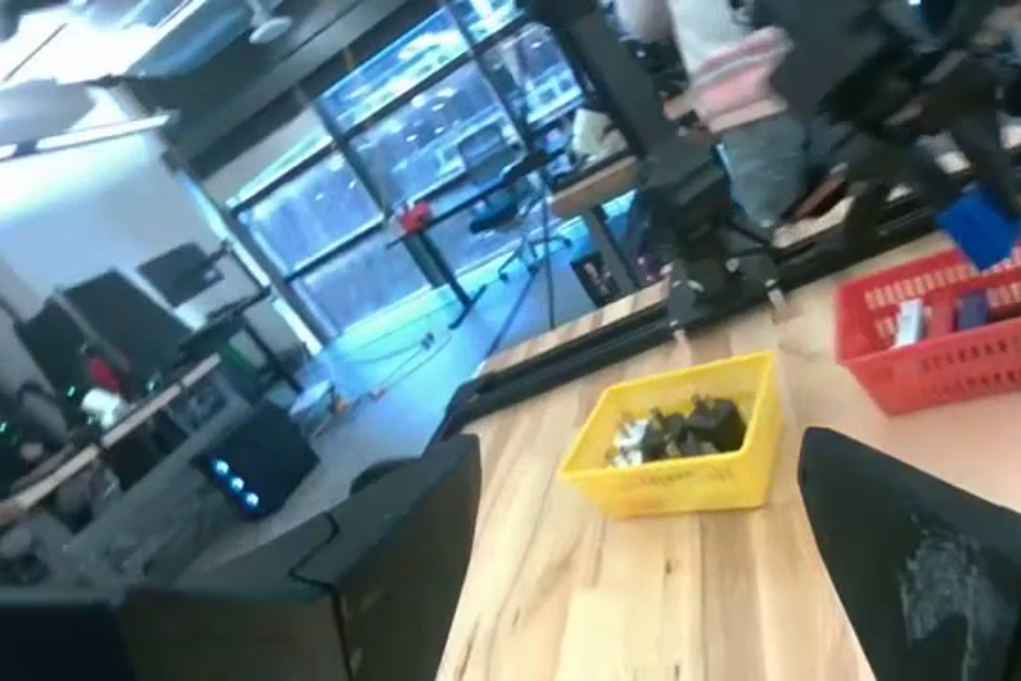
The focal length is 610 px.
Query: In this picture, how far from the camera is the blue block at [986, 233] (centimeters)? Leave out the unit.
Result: 31
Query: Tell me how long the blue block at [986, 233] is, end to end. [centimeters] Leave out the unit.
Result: 4
